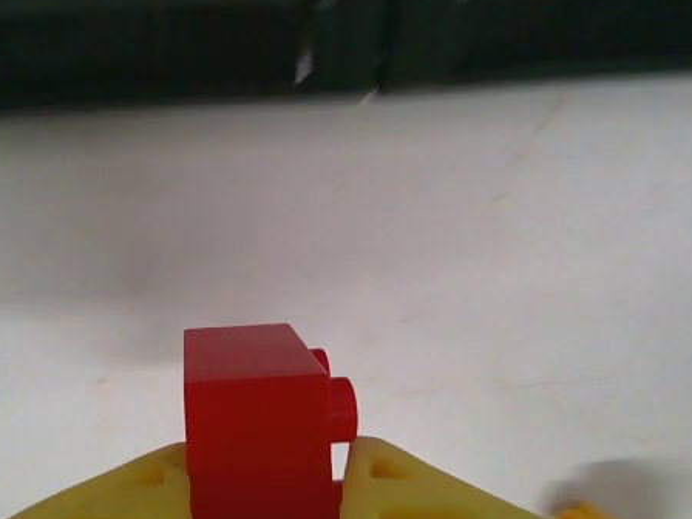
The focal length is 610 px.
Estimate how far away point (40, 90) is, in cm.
12.6
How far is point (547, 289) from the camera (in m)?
0.165
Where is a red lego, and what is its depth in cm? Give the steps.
Pixel: (266, 408)
Edge pixels: (189, 474), (331, 474)
Span in the image = 331 - 189 = 142 px
Physical span ≈ 1.7 cm
Distance from the camera = focal length · physical span / span in the image = 610 · 1.7 / 142 = 7.3 cm
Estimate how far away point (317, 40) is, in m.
0.120
